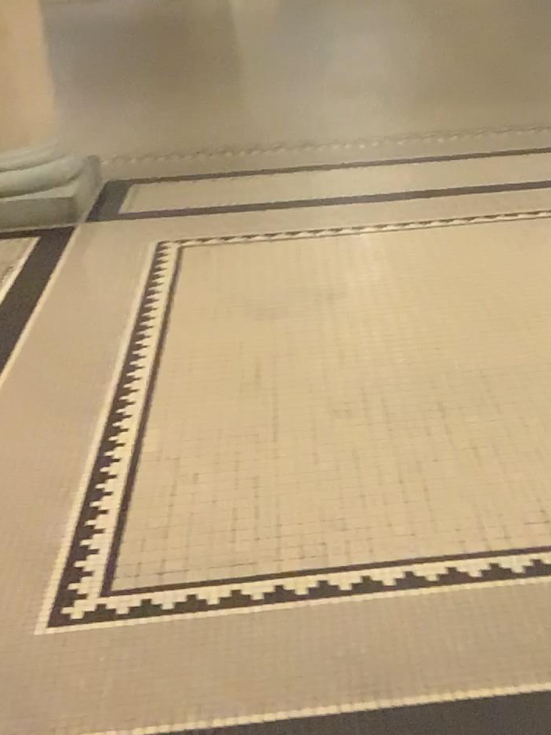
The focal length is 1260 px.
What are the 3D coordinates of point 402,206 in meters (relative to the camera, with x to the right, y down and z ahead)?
(0.48, -0.61, 4.77)

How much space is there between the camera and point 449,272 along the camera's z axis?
3.98m

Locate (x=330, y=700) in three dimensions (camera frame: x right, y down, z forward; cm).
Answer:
(9, 53, 205)

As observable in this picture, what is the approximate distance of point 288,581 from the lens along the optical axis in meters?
2.37

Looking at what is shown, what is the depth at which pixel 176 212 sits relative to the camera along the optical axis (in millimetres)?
4890

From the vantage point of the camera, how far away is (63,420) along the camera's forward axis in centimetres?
315

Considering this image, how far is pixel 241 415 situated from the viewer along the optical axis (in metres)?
3.09

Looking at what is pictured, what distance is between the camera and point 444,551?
7.89 ft

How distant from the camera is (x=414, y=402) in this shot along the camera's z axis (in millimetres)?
3066

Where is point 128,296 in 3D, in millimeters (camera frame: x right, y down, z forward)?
(-459, -227, 4029)

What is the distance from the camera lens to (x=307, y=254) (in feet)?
14.0

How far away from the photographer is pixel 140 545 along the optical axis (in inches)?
100
